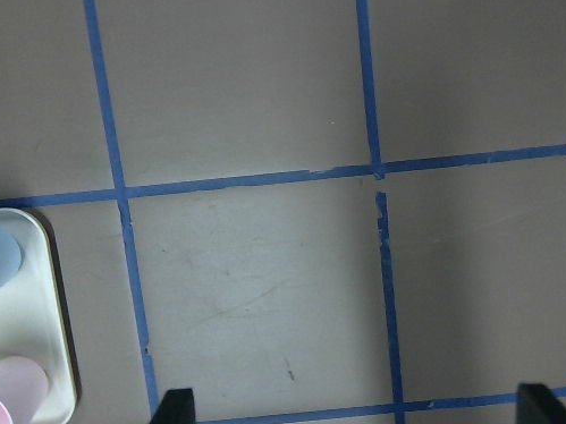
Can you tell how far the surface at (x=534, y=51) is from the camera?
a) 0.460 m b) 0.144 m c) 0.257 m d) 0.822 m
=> a) 0.460 m
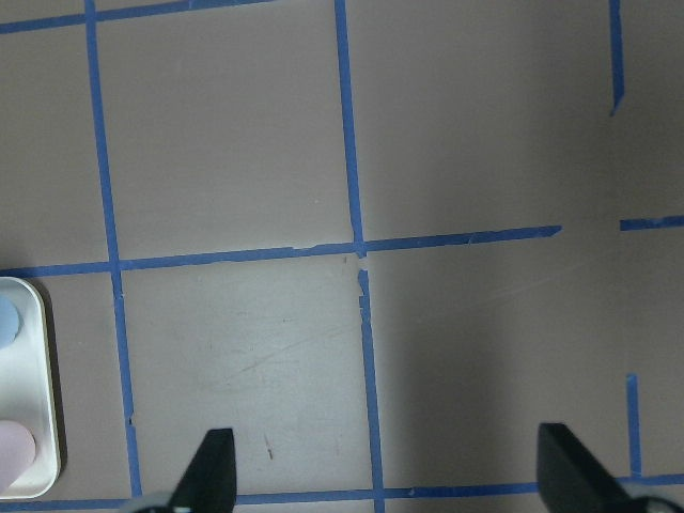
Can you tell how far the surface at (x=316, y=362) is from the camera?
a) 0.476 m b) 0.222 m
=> a) 0.476 m
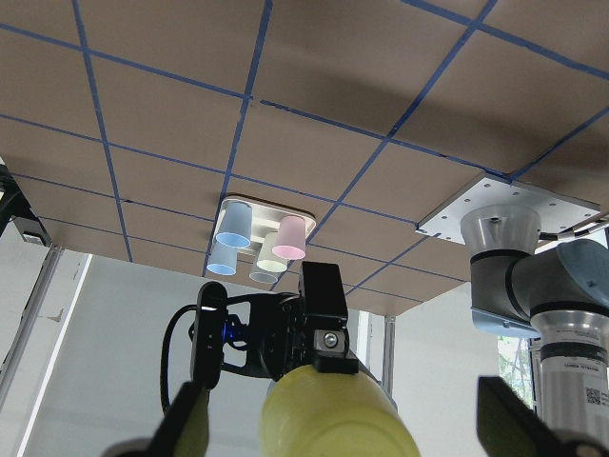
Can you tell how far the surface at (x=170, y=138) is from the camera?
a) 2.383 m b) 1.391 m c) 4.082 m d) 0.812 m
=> d) 0.812 m
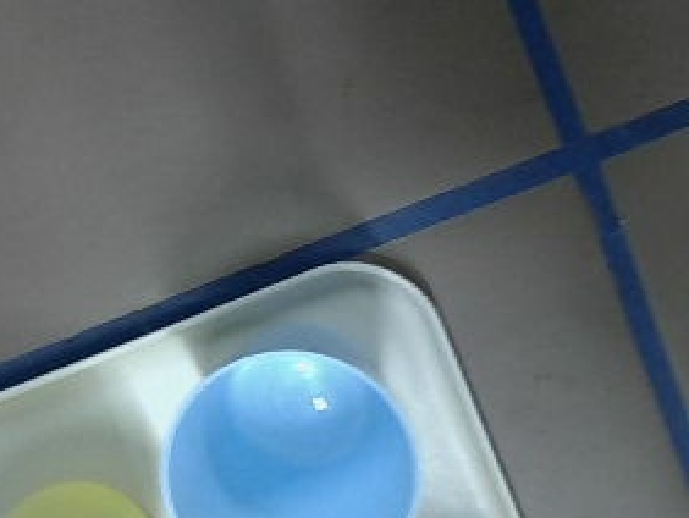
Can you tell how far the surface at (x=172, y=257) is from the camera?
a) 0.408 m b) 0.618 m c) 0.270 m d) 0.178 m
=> a) 0.408 m
